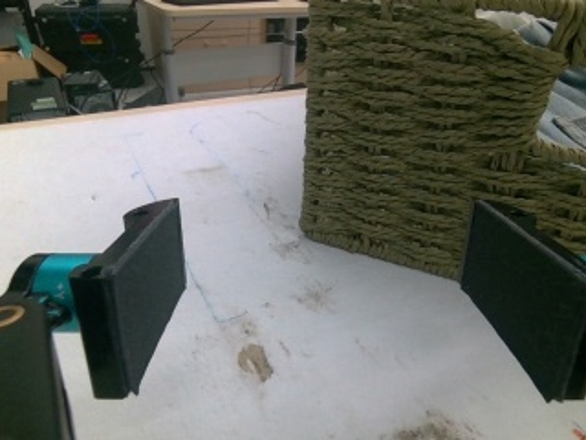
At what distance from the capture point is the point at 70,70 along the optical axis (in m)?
2.228

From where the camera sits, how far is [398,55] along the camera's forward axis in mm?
165

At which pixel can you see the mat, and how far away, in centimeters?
[257,362], 15.4 centimeters

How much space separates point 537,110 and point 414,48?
0.175 ft

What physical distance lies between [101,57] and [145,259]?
103.48 inches

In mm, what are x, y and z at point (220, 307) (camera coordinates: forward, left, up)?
(176, 32, -39)

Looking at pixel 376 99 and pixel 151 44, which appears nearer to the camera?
pixel 376 99

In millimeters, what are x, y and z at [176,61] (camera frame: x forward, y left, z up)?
(1642, 486, 662)

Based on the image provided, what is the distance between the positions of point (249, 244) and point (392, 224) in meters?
0.076

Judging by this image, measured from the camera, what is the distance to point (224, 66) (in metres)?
1.749

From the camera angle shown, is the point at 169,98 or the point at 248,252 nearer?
the point at 248,252

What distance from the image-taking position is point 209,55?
1.697 meters

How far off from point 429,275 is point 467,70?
9.7 cm

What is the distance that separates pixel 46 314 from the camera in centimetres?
6.4

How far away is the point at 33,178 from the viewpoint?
0.260 metres

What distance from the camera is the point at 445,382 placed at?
0.151 metres

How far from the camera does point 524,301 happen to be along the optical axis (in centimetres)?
8.4

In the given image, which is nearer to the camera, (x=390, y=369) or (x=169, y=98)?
(x=390, y=369)
